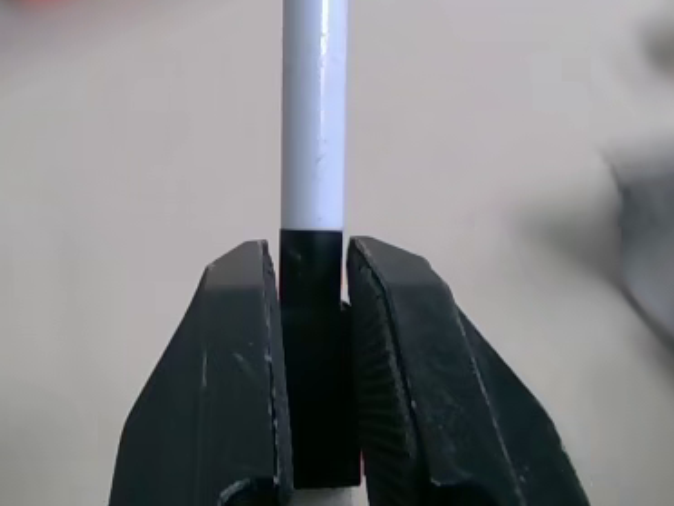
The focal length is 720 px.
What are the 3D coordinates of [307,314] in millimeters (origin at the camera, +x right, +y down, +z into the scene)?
(-4, 8, 93)

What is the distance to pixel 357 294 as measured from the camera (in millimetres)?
87

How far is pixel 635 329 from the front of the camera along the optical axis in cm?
28.0

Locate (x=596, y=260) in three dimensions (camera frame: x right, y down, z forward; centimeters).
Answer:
(10.2, 0.2, 30.0)

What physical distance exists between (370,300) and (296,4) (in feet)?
0.144

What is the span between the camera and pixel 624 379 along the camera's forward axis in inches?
10.45

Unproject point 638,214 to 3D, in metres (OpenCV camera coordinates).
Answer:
(0.126, -0.017, 0.319)

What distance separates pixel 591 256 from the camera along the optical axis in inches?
11.88

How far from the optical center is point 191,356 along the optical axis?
71 millimetres

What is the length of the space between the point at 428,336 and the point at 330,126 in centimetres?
3.7

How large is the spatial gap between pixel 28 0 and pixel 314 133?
407 millimetres

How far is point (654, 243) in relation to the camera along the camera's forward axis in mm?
308

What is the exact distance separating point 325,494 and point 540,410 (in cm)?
3.4

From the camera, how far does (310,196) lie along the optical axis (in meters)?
0.097

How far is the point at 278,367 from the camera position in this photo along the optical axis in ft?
0.229

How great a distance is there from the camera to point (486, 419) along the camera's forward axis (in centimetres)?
6.8
